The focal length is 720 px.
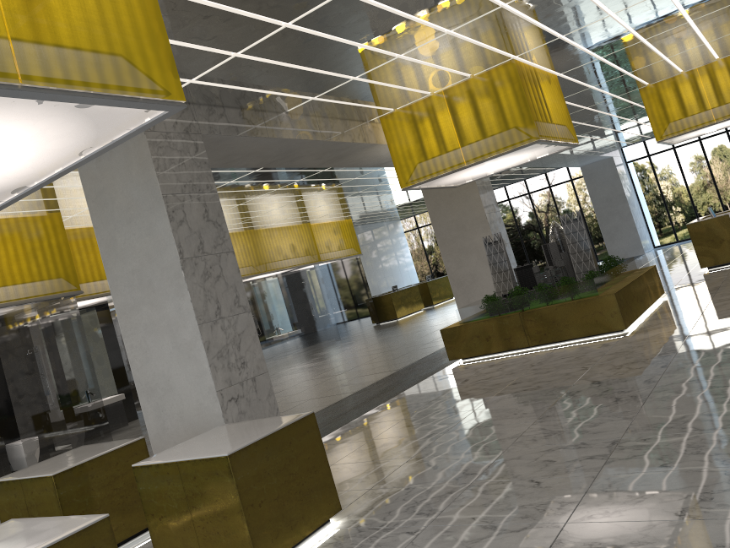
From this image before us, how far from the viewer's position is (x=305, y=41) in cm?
1057

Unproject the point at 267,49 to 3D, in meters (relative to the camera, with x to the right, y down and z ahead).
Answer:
(-1.36, -3.22, 10.32)

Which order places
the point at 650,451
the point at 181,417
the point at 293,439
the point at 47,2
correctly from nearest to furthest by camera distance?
the point at 47,2, the point at 293,439, the point at 650,451, the point at 181,417

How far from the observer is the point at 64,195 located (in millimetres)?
14690

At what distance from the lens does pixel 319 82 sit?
12803mm

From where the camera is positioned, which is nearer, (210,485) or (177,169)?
(210,485)

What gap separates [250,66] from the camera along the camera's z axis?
35.3ft

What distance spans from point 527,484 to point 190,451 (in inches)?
130

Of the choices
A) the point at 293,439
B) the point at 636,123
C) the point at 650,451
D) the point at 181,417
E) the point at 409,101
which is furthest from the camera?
the point at 636,123

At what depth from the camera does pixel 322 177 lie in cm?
2325

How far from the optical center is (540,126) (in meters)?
16.2

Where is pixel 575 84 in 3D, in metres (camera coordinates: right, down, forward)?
(5.37, -5.00, 21.01)

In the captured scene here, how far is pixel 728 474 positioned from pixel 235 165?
10382mm

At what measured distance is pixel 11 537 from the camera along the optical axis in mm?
4948

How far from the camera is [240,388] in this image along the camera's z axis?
10.7 metres

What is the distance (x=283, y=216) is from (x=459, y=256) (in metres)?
9.48

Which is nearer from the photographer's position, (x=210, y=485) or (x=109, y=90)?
(x=109, y=90)

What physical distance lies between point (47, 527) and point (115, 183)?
6.74 m

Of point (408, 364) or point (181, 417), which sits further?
point (408, 364)

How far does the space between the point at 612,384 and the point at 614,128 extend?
25.2 meters

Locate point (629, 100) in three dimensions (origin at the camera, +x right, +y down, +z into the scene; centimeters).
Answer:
(855, -582, 2704)

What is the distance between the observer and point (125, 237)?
10.7 m

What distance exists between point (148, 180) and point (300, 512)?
5.60 metres
